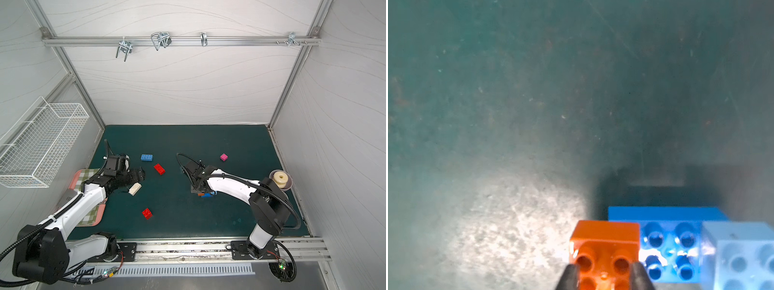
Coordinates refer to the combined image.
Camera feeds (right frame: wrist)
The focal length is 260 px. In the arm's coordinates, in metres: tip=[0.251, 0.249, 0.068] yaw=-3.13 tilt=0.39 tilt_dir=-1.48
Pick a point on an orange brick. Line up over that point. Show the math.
Orange brick: pixel (604, 239)
Spot straight below the gripper: (596, 260)
Offset right in the picture: about 0.003 m
Offset up in the picture: about 0.008 m
Picture right, in the arm's axes = (cos(yaw), sin(yaw)) = (cos(-3.13), sin(-3.13)) = (-1.000, -0.012)
Picture up, in the arm's axes = (-sin(yaw), cos(yaw)) = (0.012, -1.000)
Move = offset right * picture right + offset up * picture up = 0.003 * (-1.000, -0.012) + 0.008 * (0.012, -1.000) = (-0.003, -0.008) m
Goal = tip + move = (0.251, 0.249) + (-0.003, -0.008) = (0.248, 0.241) m
Distance to move = sqrt((-0.003)^2 + (-0.008)^2) = 0.009 m
Lined up before moving (within 0.02 m)? 0.009 < 0.02, so yes
